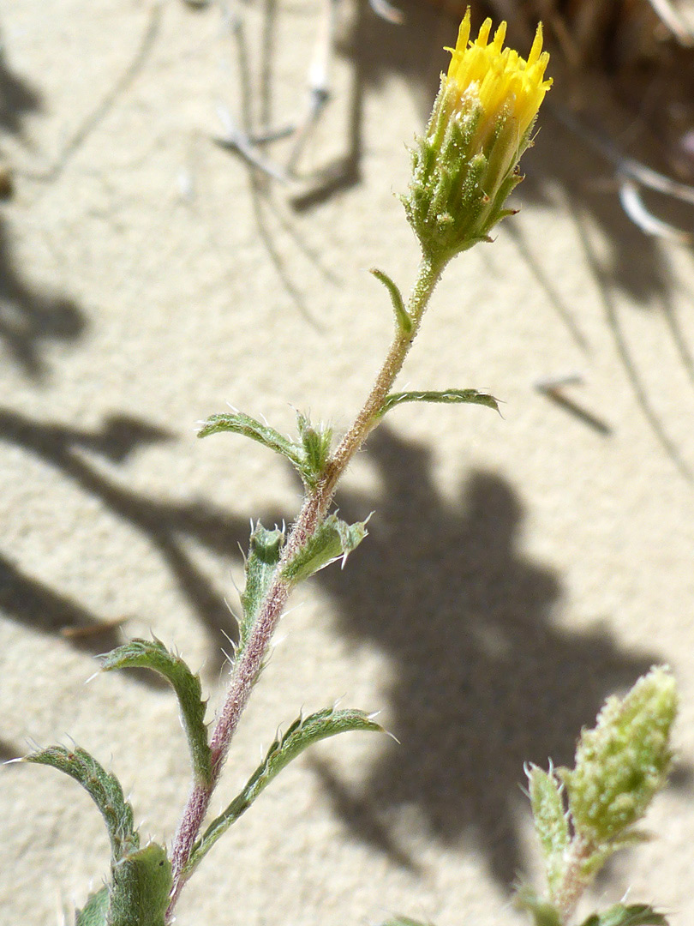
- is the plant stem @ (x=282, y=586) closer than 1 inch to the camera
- no
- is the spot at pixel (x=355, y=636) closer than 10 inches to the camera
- yes
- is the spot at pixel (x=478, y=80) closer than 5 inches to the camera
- yes
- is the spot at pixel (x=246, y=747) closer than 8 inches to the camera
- yes
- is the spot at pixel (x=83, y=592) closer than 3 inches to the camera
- no
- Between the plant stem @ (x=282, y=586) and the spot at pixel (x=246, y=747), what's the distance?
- ~1.2 inches
